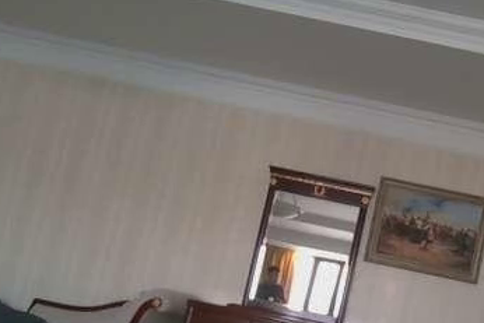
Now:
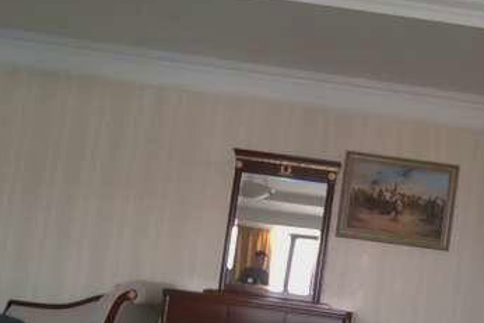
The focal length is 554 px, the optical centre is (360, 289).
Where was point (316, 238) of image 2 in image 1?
[341, 262]
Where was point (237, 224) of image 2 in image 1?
[265, 241]
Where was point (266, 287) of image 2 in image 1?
[288, 306]
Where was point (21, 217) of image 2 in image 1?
[55, 218]
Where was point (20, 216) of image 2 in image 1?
[54, 216]
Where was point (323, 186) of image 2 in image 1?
[355, 210]
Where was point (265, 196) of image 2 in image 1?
[293, 216]
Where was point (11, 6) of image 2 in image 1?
[68, 14]
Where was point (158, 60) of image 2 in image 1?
[203, 75]
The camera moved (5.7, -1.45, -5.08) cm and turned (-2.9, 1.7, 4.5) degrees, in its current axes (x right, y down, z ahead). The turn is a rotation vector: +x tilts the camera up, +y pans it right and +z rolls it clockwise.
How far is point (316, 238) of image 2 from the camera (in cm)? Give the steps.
In image 1: (341, 262)
Lens distortion: small
With the camera's turn undone = (341, 262) rotated by (2.9, -1.7, -4.5) degrees = (321, 236)
Shift in x = 321 − 316 = 5 px, too small to triangulate
Depth ≈ 379.7 cm
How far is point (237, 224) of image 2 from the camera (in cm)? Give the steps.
In image 1: (265, 241)
Lens distortion: small
With the camera's turn undone = (265, 241) rotated by (2.9, -1.7, -4.5) degrees = (243, 221)
Shift in x = 243 − 237 = 6 px, too small to triangulate
Depth ≈ 377.8 cm
